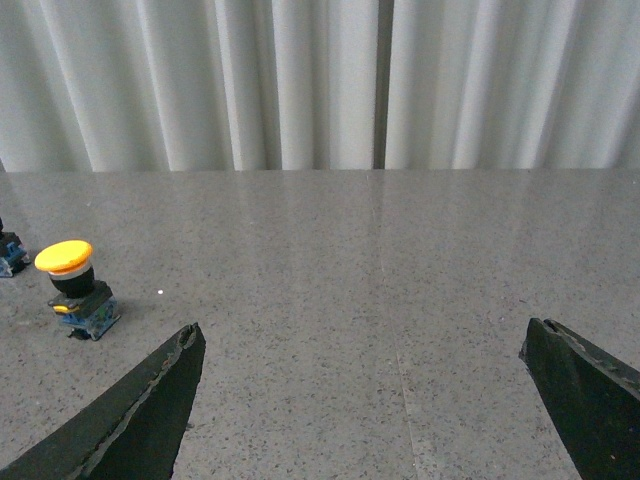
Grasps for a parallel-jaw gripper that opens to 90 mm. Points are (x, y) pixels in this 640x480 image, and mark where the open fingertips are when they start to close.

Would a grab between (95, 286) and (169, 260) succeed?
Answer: No

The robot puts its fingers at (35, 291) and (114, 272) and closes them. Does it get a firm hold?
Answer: Yes

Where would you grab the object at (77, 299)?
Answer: [[32, 300], [115, 272]]

